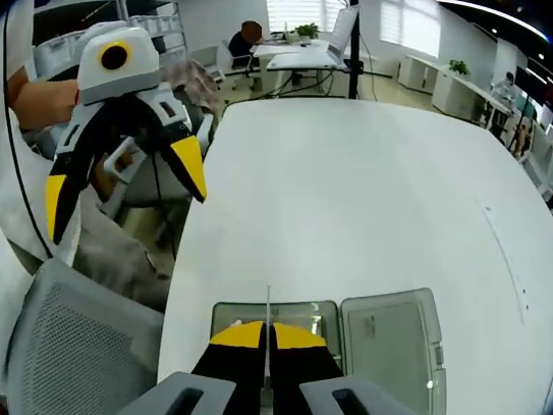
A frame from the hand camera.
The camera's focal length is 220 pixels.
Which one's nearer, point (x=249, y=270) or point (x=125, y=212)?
Point (x=249, y=270)
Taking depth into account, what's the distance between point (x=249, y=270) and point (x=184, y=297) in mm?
Around 87 millimeters
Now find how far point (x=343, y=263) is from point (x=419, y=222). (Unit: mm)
Around 151 millimeters
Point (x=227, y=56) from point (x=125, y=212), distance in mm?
Around 2792 millimeters
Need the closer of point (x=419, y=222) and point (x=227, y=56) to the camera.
Point (x=419, y=222)
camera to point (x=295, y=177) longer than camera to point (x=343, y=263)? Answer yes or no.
Yes
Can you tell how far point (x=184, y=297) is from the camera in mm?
Around 230 millimeters
